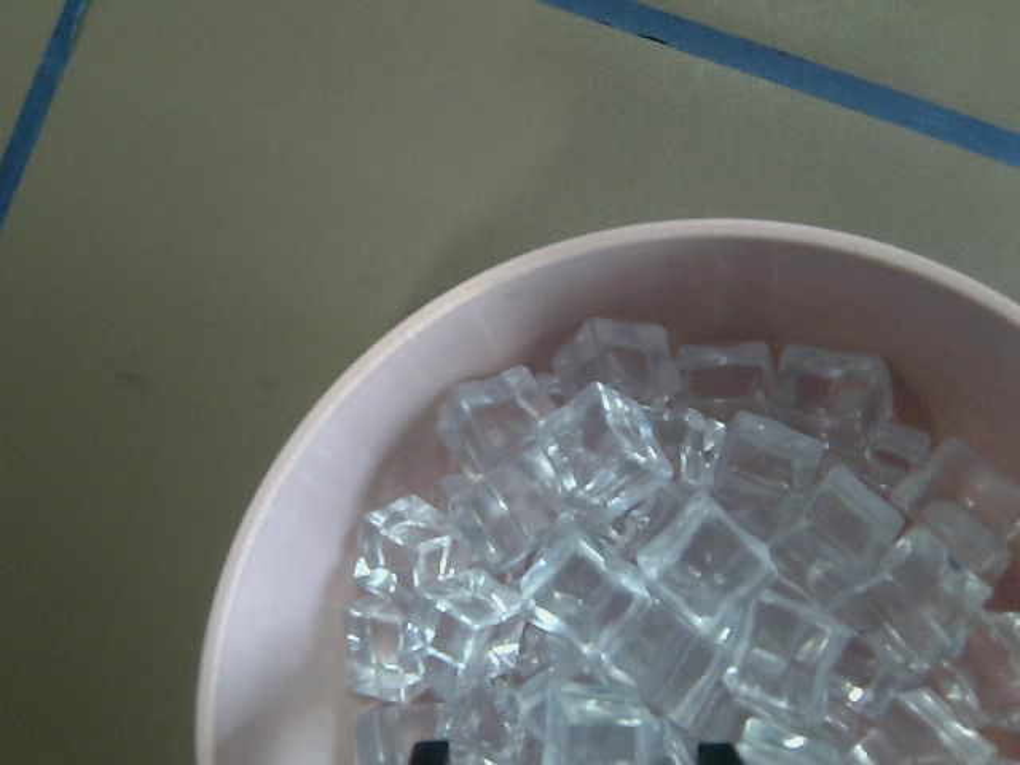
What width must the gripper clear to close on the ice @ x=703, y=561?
roughly 0.026 meters
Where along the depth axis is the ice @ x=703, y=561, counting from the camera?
It's 0.177 meters away.
